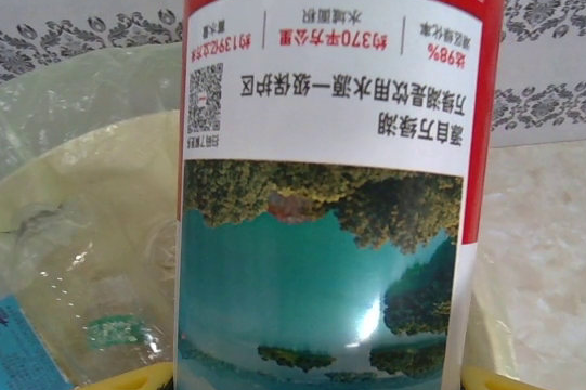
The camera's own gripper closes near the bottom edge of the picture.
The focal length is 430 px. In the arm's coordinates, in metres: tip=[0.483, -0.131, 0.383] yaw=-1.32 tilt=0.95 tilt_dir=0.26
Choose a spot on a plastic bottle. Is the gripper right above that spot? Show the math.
Plastic bottle: pixel (321, 238)
Spot straight below the gripper: (317, 386)
Offset right in the picture ≈ 0.002 m
Offset up in the picture ≈ 0.015 m
Picture right, in the arm's axes = (cos(yaw), sin(yaw)) = (cos(-1.32), sin(-1.32)) = (0.248, -0.969)
Picture up, in the arm's axes = (-sin(yaw), cos(yaw)) = (0.969, 0.248)
Move = offset right · picture right + offset up · picture up = 0.002 · (0.248, -0.969) + 0.015 · (0.969, 0.248) = (0.015, 0.002) m
Goal = tip + move = (0.483, -0.131) + (0.015, 0.002) = (0.498, -0.129) m
Length of the move = √(0.015² + 0.002²) = 0.015 m
Lined up (within 0.02 m)? 0.015 < 0.02, so yes
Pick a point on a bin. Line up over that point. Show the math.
Bin: pixel (72, 184)
Spot straight below the gripper: (317, 386)
Offset right in the picture ≈ -0.132 m
Offset up in the picture ≈ 0.114 m
Picture right, in the arm's axes = (cos(yaw), sin(yaw)) = (cos(-1.32), sin(-1.32)) = (0.248, -0.969)
Picture up, in the arm's axes = (-sin(yaw), cos(yaw)) = (0.969, 0.248)
Move = offset right · picture right + offset up · picture up = -0.132 · (0.248, -0.969) + 0.114 · (0.969, 0.248) = (0.078, 0.156) m
Goal = tip + move = (0.483, -0.131) + (0.078, 0.156) = (0.561, 0.025) m
Length of the move = √(0.078² + 0.156²) = 0.174 m
Already lined up (within 0.02 m)? 0.174 ≥ 0.02, so no
